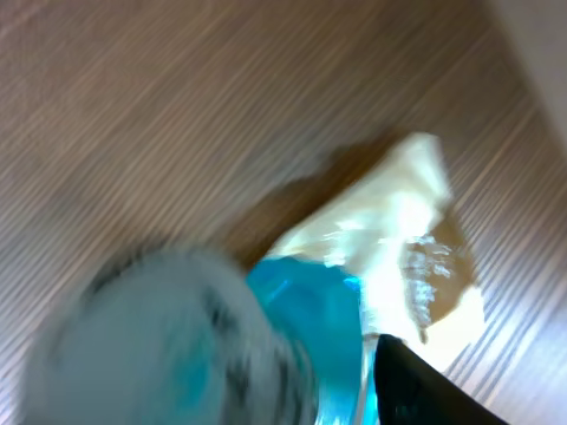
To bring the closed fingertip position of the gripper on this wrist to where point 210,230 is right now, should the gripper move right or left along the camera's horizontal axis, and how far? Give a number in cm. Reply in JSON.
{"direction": "left", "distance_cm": 3.3}

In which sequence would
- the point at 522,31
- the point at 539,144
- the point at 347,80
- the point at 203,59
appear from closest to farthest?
the point at 203,59, the point at 347,80, the point at 522,31, the point at 539,144

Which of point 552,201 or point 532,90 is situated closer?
point 532,90

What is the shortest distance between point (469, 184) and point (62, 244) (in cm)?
24.2

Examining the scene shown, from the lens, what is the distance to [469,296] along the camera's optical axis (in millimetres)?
254

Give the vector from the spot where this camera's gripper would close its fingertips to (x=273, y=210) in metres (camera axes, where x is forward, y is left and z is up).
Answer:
(0.109, 0.002, 0.036)

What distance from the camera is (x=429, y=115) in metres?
0.237

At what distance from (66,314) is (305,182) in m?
0.133

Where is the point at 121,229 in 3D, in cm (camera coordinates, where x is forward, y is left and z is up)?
(17.3, 7.5, -0.8)

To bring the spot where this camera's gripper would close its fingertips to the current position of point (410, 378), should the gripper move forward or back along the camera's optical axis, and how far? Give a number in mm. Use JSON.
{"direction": "back", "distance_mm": 22}

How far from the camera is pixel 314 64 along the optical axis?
20.2cm

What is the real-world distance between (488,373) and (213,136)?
264 millimetres

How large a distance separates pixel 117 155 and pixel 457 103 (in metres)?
0.204

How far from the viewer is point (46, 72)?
153mm

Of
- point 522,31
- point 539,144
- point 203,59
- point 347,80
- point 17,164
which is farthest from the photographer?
point 539,144

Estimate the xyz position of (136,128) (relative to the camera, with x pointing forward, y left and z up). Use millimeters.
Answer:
(171, 67, 38)

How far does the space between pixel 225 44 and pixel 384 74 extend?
3.71 inches

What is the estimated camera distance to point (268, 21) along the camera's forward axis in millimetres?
189

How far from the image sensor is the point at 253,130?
0.193 m

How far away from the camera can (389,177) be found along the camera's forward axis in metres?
0.221

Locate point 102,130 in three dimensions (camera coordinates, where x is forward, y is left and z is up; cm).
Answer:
(16.5, 8.0, 3.6)

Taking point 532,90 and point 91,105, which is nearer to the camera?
point 91,105

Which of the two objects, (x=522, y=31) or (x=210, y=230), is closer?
(x=210, y=230)

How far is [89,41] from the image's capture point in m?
0.158

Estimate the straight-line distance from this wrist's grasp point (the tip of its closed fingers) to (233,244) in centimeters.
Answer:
10.6

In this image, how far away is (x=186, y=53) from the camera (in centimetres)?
17.5

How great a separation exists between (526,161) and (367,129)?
0.449ft
